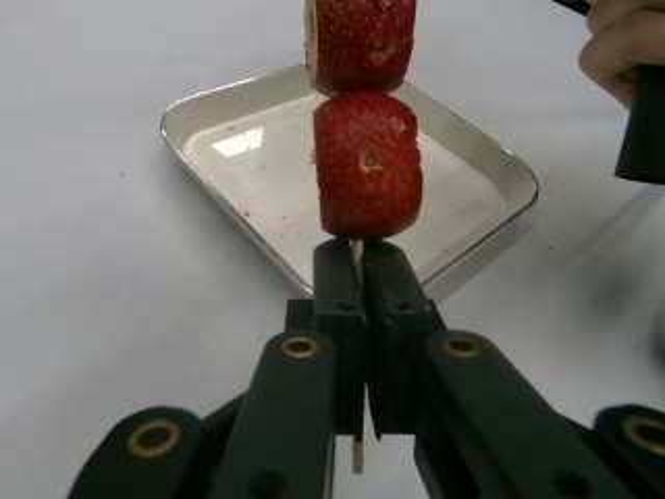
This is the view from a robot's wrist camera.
(1) Looking at this photo, would you say the spot at 152,202 is nearer to the camera than the spot at 630,80?
Solution: No.
(2) What distance separates the spot at 63,165 from the camera? Tell me briefly.
Solution: Close to 0.204 meters.
(3) What distance is the spot at 387,387 from the camera at? Tell me briefly.
Solution: Somewhere near 0.077 meters.
(4) Determine the distance from the spot at 40,352 to the spot at 177,77. Tell me briefly.
Solution: Roughly 0.184 meters in a straight line.
(5) Which is farther from the spot the photo was taken from, the spot at 40,352 or the spot at 177,77? Tell me briefly.
Solution: The spot at 177,77, it's more distant.
(6) What's the camera's distance to the spot at 329,339? Tell me briefly.
Solution: About 0.073 meters from the camera.
